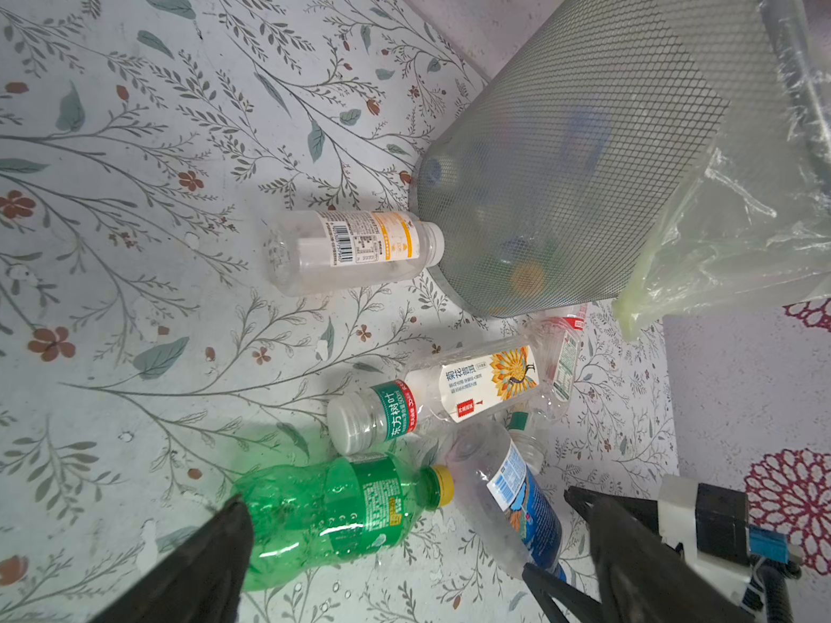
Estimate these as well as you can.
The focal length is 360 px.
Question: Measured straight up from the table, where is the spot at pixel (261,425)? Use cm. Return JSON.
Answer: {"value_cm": 0.0}

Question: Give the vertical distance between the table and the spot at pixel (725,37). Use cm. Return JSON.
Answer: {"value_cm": 26.4}

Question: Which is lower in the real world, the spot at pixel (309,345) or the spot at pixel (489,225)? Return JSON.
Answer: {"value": "spot at pixel (309,345)"}

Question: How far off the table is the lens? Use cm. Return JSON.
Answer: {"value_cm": 28.1}

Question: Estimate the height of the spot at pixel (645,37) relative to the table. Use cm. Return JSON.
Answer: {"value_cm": 23.5}

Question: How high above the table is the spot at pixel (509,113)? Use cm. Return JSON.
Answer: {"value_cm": 13.5}

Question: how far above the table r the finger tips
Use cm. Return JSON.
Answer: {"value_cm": 19.8}

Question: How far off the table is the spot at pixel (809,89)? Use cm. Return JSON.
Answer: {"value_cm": 28.2}

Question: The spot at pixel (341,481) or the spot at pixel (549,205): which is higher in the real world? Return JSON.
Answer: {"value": "spot at pixel (549,205)"}

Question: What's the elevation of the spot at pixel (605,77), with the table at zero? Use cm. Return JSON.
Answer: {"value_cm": 21.0}

